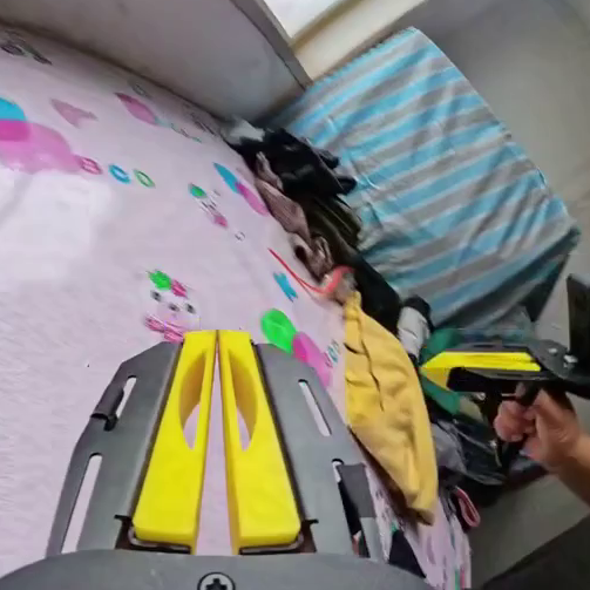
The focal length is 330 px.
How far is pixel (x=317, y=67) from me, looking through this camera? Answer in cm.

~132.8cm

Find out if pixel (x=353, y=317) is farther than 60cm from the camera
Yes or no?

yes

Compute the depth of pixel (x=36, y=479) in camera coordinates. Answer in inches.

~5.8in

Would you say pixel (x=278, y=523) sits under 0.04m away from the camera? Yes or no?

no

